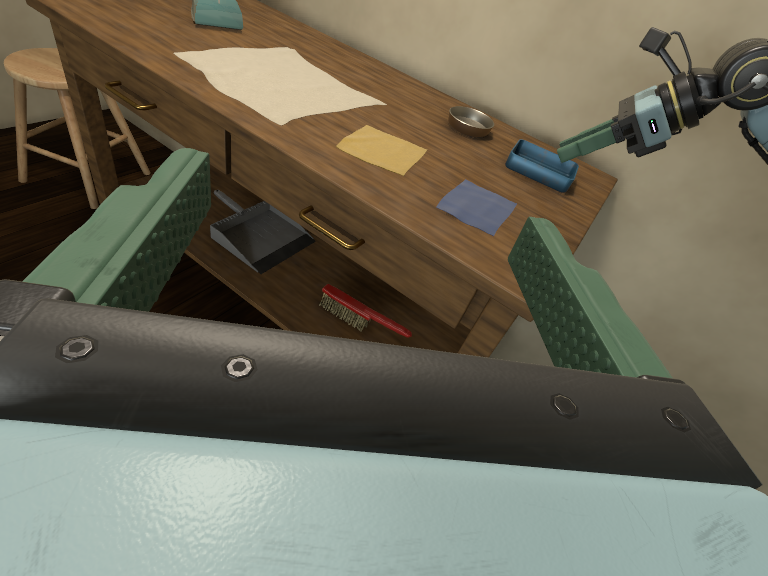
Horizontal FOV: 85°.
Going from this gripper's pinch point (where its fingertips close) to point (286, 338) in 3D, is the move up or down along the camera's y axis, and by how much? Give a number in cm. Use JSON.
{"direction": "down", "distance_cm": 3.5}

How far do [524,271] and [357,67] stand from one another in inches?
44.49

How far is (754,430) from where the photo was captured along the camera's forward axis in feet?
3.665

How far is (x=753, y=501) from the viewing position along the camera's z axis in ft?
0.198

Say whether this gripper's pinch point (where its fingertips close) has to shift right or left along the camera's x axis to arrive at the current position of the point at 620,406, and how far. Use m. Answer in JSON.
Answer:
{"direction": "right", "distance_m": 0.043}

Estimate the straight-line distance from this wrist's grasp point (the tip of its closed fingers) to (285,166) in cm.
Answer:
64.0

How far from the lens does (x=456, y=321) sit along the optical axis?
70.7 centimetres

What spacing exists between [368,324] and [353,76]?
654 millimetres

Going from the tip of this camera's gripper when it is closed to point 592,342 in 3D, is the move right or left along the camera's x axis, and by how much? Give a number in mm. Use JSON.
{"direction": "right", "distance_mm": 57}

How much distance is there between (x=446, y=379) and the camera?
66 millimetres

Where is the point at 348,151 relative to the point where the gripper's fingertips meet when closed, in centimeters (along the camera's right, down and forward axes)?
(-6.2, -22.4, 62.5)

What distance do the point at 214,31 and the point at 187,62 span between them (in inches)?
9.21

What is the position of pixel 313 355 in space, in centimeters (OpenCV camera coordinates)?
(-1.1, 1.0, 6.4)

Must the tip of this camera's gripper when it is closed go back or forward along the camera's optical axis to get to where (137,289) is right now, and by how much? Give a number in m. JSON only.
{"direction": "back", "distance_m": 0.056}

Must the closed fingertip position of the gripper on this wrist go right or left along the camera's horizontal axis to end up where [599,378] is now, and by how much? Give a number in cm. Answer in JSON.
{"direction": "right", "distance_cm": 4.2}

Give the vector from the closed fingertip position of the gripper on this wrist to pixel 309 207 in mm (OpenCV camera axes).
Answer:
(-132, -119, 614)

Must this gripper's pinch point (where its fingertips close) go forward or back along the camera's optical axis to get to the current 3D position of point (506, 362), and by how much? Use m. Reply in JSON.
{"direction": "back", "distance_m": 0.078}

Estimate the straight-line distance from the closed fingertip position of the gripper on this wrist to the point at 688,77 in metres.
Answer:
0.573

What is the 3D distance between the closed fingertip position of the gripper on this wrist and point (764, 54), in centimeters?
56.4

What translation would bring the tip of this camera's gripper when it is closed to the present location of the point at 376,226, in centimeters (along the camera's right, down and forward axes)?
(-0.9, -7.6, 55.5)
